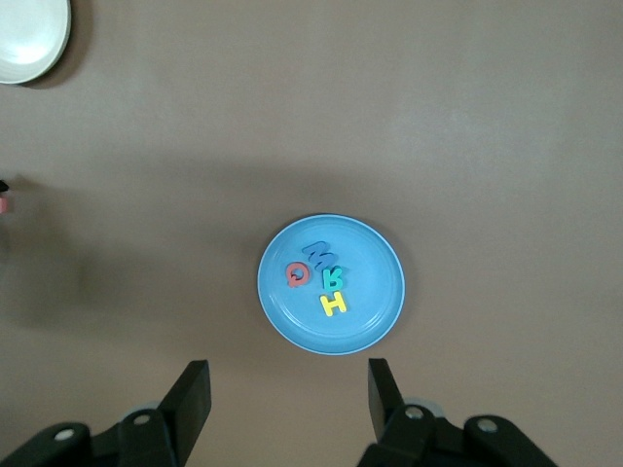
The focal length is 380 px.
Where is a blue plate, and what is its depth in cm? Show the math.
Pixel: (332, 257)
Opposite edges: (258, 285), (404, 285)
Span in pixels = 404 - 258 = 146 px
True span ≈ 19.7 cm
Depth = focal length × true span / span in pixels = 380 × 19.7 / 146 = 51.3 cm
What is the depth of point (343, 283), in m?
0.515
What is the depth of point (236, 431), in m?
0.599
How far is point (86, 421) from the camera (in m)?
0.642
